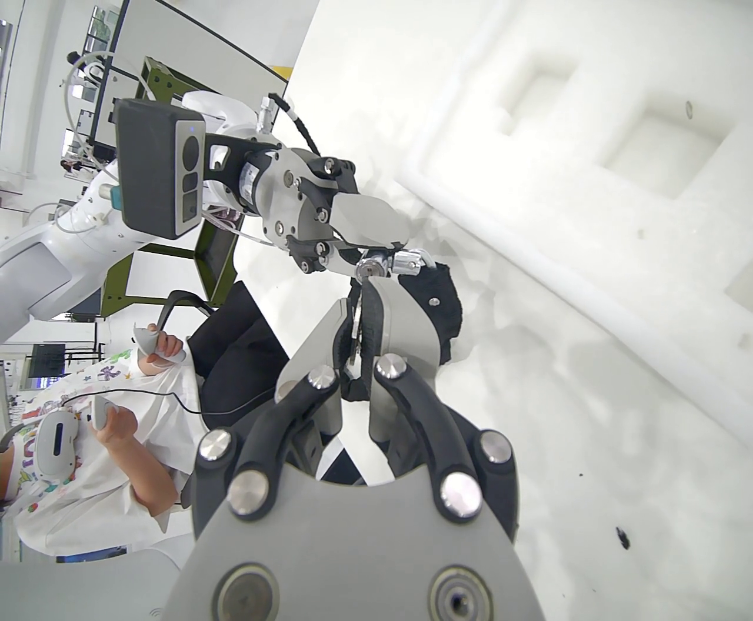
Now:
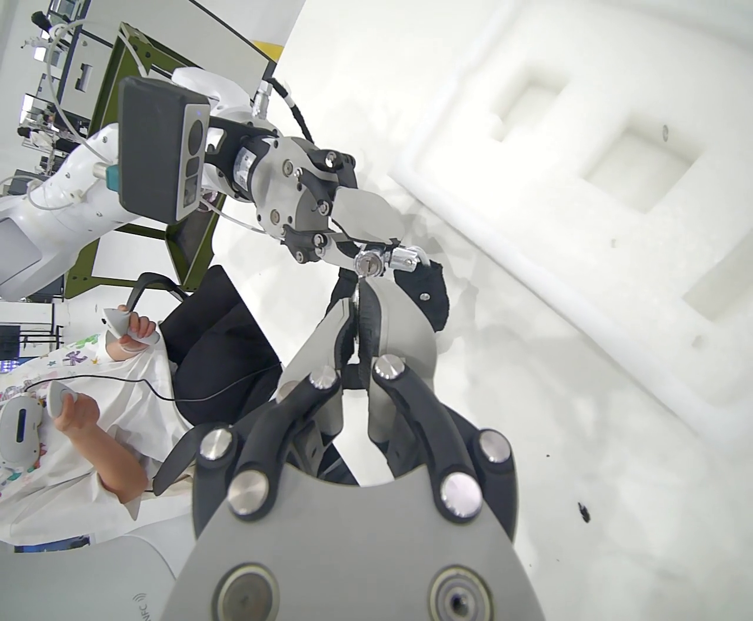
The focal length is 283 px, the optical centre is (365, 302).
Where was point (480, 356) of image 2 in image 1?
[500, 365]
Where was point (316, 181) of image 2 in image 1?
[314, 189]
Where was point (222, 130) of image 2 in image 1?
[226, 147]
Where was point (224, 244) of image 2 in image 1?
[244, 260]
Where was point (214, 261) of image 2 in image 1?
[237, 277]
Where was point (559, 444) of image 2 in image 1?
[592, 462]
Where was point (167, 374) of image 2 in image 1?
[195, 387]
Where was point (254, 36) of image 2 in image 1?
[272, 62]
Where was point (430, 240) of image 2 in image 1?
[442, 243]
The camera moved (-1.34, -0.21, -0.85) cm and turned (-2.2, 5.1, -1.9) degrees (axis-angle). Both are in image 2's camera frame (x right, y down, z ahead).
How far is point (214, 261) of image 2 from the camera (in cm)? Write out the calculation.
Same point in image 1: (237, 277)
Lens distortion: small
Corrected for the turn = (237, 277) rotated by (2.2, -5.1, 1.9) degrees = (206, 260)
Parallax in x = 206 - 214 = -8 px, too small to triangulate
Depth ~ 88.4 cm
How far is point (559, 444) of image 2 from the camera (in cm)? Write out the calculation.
Same point in image 1: (592, 462)
Lens distortion: too large to triangulate
Depth ~ 21.3 cm
